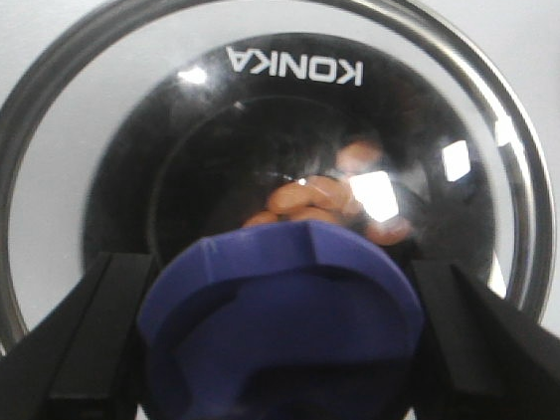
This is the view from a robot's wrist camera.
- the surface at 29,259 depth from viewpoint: 28 centimeters
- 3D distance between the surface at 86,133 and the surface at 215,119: 8 centimeters
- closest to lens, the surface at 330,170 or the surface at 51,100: the surface at 51,100
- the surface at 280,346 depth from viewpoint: 9 centimeters
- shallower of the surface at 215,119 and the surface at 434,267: the surface at 434,267
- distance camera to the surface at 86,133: 28 centimeters
